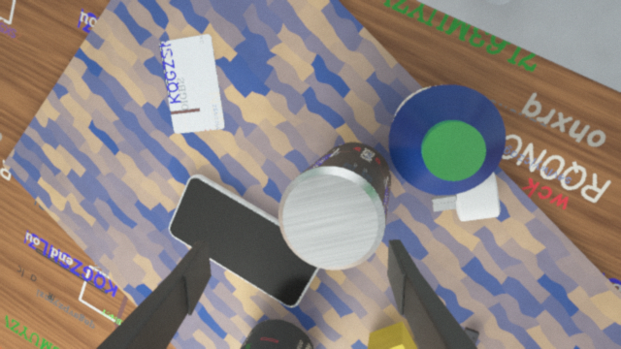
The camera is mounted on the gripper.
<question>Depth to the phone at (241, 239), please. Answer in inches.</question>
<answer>14.8</answer>
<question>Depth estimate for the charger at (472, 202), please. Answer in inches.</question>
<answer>11.5</answer>
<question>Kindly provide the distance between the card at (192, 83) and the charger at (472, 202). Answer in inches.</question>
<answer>10.5</answer>
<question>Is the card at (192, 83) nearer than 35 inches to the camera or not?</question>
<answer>Yep.</answer>
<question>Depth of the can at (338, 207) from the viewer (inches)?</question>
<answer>8.9</answer>
